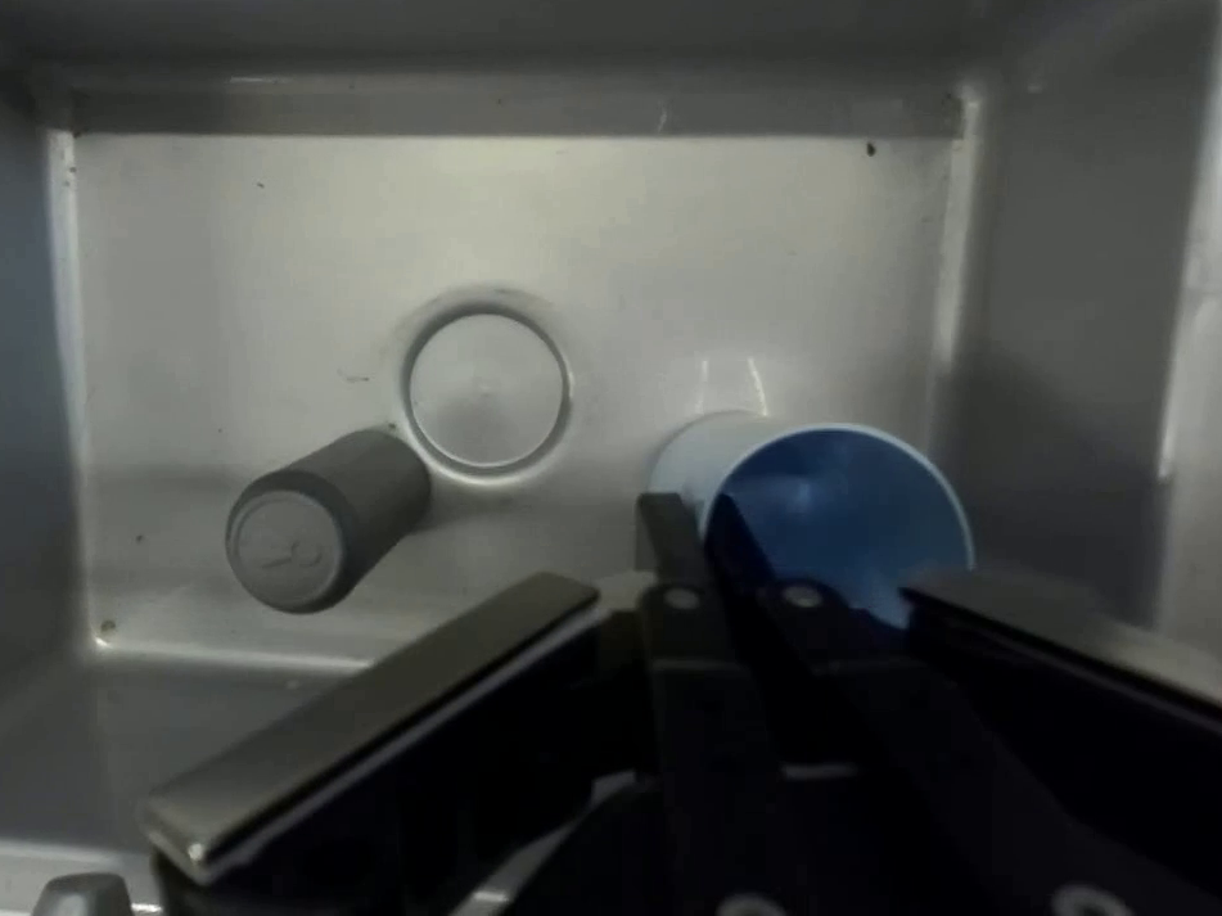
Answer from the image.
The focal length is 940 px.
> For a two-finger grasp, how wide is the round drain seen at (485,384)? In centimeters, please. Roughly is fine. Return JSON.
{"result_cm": 4}
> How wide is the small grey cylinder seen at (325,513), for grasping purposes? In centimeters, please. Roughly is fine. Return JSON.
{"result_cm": 3}
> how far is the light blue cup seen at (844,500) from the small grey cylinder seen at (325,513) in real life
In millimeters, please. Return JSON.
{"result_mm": 102}
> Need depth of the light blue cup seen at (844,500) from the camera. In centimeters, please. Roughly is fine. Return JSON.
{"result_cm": 19}
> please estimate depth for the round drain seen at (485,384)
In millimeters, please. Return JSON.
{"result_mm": 226}
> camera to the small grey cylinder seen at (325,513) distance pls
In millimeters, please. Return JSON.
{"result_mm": 171}
